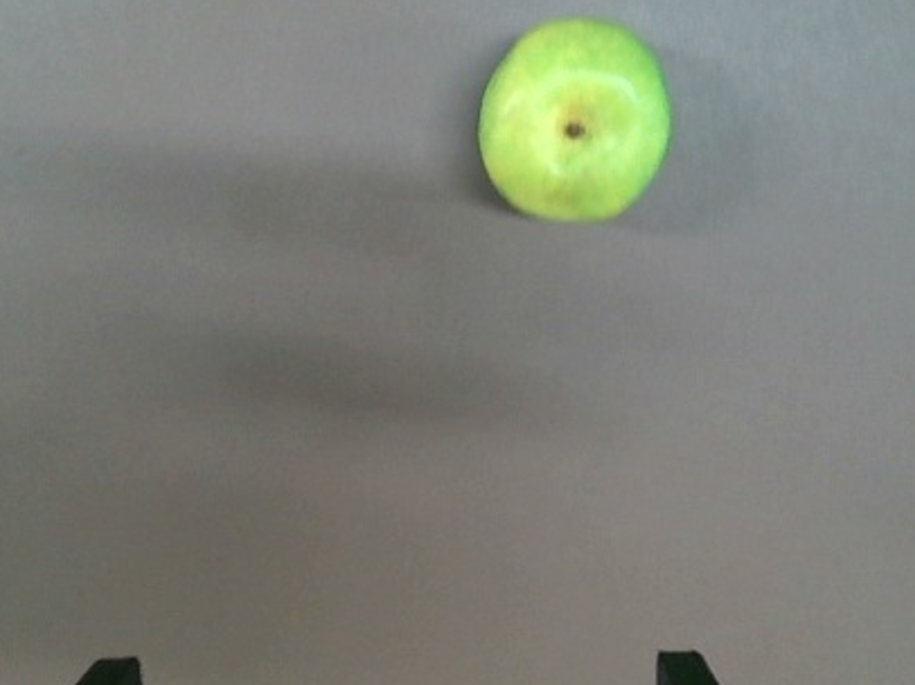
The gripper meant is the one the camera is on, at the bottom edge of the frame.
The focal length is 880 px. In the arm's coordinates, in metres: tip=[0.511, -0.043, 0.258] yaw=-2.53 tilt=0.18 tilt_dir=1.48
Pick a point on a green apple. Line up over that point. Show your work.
Green apple: at (575, 122)
Where the gripper would land: (493, 339)
Error right in the image: about 0.036 m
Error up in the image: about 0.100 m
Image right, in the arm's axes = (cos(yaw), sin(yaw)) = (cos(-2.53), sin(-2.53)) = (-0.819, -0.574)
Image up, in the arm's axes = (-sin(yaw), cos(yaw)) = (0.574, -0.819)
Move = error right * image right + error up * image up = 0.036 * (-0.819, -0.574) + 0.100 * (0.574, -0.819) = (0.028, -0.103) m
Target = tip + move = (0.511, -0.043) + (0.028, -0.103) = (0.539, -0.146) m
Length of the move = sqrt(0.028^2 + (-0.103)^2) = 0.107 m
Lined up before the move (within 0.02 m)? 0.107 >= 0.02, so no
